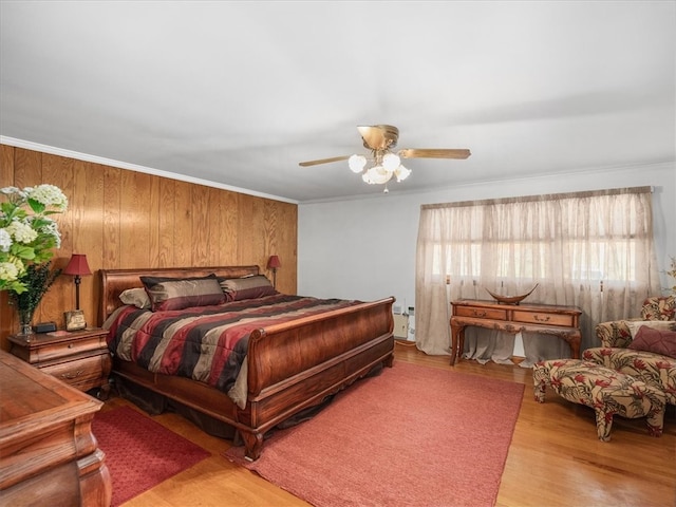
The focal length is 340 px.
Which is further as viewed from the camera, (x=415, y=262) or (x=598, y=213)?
(x=415, y=262)

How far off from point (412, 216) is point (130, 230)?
12.0 feet

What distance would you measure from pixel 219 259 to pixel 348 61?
11.8 feet

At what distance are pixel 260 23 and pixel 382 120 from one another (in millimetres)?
1169

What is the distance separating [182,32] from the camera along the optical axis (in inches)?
60.4

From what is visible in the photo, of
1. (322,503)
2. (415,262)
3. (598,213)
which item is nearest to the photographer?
(322,503)

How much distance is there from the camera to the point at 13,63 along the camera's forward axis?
179 centimetres

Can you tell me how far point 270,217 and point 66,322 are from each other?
3089mm

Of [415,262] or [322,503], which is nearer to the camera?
[322,503]

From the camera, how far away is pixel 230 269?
473cm

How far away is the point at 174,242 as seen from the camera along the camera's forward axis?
13.8 ft

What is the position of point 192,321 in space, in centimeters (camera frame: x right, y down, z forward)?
(-120, 56, 280)

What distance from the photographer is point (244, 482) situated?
6.59 ft

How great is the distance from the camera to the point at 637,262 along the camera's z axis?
3639 millimetres

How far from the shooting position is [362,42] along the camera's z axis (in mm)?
1579

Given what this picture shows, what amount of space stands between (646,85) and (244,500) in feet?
10.7

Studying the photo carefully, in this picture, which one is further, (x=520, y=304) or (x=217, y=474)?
(x=520, y=304)

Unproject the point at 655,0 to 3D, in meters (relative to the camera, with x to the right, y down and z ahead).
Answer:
(1.24, -0.99, 1.32)

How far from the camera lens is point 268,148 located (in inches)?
122

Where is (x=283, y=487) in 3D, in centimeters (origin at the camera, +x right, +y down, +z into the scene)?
(-31, 135, 196)

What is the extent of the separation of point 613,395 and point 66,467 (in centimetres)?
314

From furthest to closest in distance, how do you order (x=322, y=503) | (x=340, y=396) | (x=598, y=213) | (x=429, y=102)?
(x=598, y=213) > (x=340, y=396) > (x=429, y=102) > (x=322, y=503)

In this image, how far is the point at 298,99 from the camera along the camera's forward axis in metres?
2.15
